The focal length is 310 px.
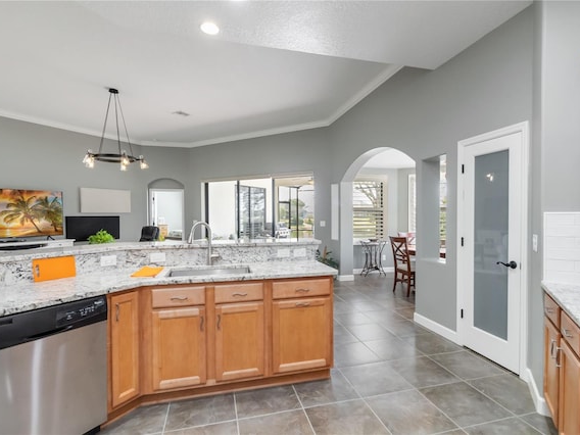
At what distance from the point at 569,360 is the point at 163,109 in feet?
20.0

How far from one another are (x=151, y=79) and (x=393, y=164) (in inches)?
208

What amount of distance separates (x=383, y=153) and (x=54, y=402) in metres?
5.90

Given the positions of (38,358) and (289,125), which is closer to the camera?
(38,358)

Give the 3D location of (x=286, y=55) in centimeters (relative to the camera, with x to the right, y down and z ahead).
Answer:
(-4, -192, 363)

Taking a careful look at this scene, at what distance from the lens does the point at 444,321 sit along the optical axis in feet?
11.1

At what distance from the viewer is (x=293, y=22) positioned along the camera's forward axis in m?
2.52

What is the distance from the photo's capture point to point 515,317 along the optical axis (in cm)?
256

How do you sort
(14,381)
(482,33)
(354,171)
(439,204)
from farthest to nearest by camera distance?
(354,171), (439,204), (482,33), (14,381)

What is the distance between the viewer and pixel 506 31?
2557mm

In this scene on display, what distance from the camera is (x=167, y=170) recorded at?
7.85 metres

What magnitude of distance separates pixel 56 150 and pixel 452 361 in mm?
7630

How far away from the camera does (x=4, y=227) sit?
5376 mm

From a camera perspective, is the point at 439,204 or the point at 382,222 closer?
the point at 439,204

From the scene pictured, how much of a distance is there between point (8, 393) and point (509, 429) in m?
2.89

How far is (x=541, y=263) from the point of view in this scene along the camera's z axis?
216 cm

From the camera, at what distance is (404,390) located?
2388 mm

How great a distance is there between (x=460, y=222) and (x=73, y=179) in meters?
7.19

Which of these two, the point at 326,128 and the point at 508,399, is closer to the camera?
the point at 508,399

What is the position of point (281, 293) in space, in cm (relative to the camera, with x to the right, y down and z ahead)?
(-7, 61, 244)

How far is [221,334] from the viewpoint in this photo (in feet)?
7.66

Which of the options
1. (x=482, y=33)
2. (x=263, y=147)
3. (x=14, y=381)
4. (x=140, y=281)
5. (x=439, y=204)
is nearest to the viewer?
(x=14, y=381)

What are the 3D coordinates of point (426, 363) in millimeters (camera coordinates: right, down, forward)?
(1267, 1351, 2816)
